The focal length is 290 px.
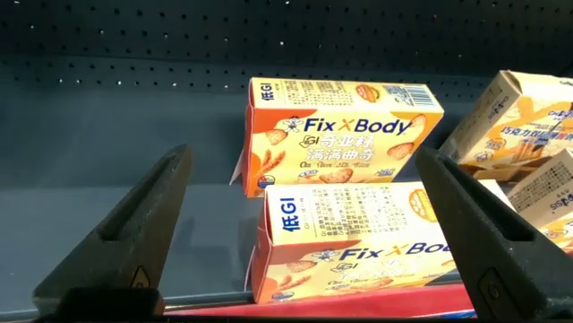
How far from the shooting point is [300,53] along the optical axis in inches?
15.08

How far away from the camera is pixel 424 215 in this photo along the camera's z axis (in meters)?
0.177

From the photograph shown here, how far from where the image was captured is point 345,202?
0.176m

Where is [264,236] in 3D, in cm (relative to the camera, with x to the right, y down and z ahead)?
(-1.2, 4.3, 16.9)

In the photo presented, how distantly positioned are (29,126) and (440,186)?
426 mm

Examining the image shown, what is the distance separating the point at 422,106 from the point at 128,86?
356 mm

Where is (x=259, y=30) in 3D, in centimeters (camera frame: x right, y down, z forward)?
(-3.2, -15.6, 35.3)

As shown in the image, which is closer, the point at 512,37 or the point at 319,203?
the point at 319,203

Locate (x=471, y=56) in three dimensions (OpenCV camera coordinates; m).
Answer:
(0.267, -0.149, 0.423)

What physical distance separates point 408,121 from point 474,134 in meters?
0.129

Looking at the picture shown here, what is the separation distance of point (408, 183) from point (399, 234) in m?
0.037

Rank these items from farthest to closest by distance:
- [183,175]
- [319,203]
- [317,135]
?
[317,135] → [319,203] → [183,175]

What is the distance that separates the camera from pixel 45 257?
262 mm

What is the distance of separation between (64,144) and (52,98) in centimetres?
8.3

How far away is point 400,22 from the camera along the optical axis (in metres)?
0.367

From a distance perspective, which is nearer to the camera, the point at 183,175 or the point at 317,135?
the point at 183,175

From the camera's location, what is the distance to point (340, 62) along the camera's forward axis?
40.0 cm

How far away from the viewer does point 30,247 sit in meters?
0.266

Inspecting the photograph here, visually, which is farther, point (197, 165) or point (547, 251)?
point (197, 165)

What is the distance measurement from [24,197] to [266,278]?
0.266 m

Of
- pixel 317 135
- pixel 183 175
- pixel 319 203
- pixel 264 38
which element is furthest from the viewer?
pixel 264 38

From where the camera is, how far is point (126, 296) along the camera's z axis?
6.1 centimetres

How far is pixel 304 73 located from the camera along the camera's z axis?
0.408m
